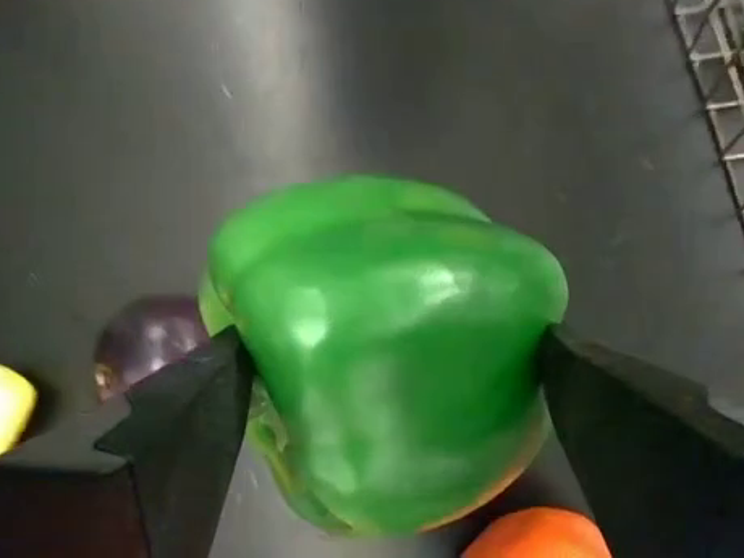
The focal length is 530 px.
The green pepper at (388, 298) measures 0.066 m across.
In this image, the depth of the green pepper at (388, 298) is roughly 0.090 m.
